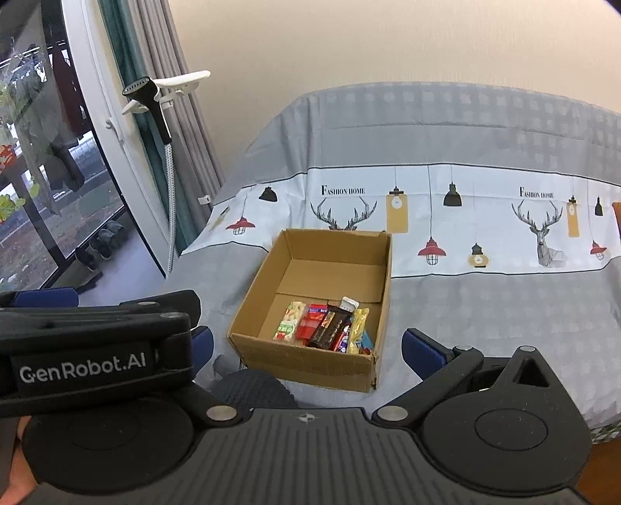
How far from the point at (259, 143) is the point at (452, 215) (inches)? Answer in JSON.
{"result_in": 25.3}
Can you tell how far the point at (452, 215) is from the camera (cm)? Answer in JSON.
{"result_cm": 73.0}
